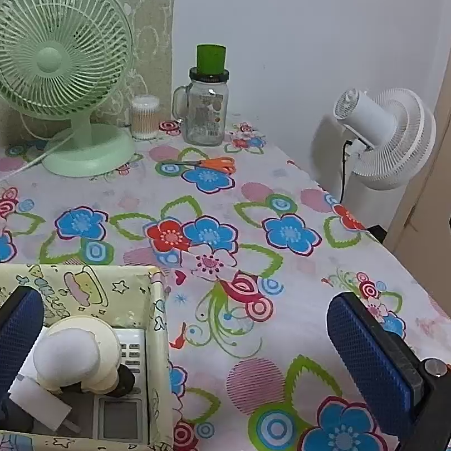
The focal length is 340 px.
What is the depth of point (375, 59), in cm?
84.6
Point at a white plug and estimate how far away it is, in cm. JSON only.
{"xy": [43, 406], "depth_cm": 20.9}
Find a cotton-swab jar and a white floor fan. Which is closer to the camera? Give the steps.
Cotton-swab jar: pixel (145, 117), depth ≈ 64.1 cm
White floor fan: pixel (385, 136), depth ≈ 74.3 cm
Compare the depths: 64.1 < 74.3
Answer: cotton-swab jar
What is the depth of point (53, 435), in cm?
22.0
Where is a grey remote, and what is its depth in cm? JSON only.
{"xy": [121, 417], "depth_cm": 22.5}
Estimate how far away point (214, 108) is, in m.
0.608
